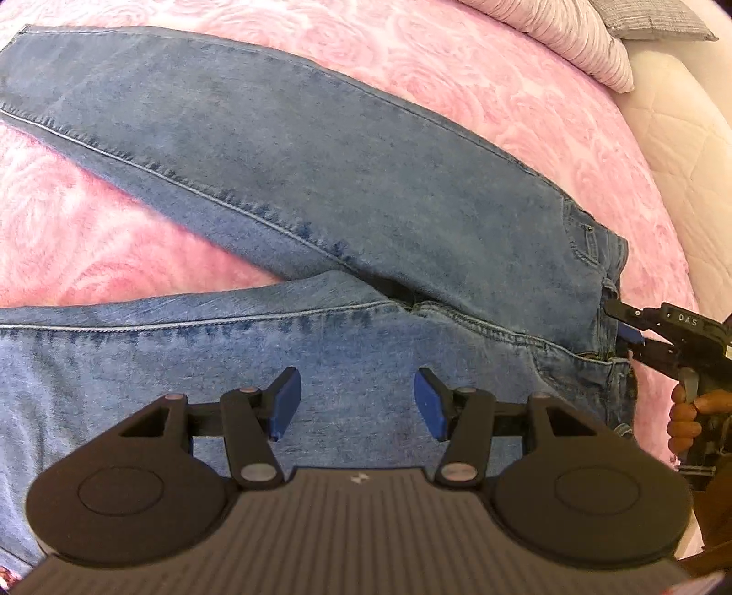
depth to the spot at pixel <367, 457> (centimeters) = 17.2
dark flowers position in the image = not in view
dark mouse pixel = not in this picture
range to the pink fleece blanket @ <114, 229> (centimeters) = 17.7
